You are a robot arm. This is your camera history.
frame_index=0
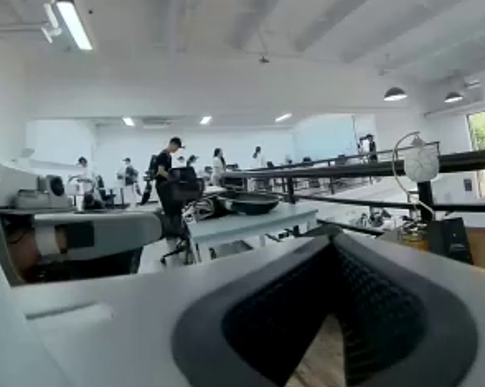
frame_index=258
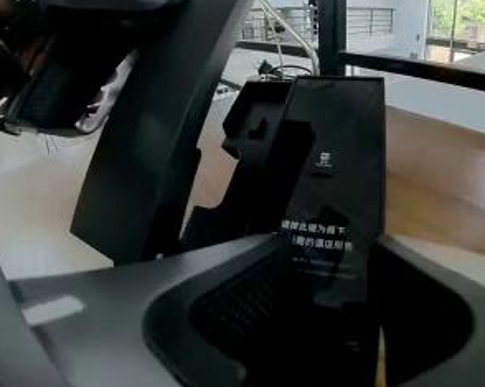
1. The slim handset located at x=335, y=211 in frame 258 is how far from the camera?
approximately 0.11 m
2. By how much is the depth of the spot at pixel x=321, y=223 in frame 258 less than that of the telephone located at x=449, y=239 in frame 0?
0.52 m
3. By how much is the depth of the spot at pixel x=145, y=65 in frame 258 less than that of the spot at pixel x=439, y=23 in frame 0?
3.12 m
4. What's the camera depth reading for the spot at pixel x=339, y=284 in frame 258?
approximately 0.10 m
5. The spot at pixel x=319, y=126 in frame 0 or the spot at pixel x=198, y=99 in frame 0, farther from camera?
the spot at pixel x=319, y=126 in frame 0
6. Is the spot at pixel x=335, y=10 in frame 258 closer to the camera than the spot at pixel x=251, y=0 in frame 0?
yes
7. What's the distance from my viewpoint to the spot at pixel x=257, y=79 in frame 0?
approximately 5.21 m
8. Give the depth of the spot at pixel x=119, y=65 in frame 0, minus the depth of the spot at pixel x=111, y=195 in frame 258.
4.76 m
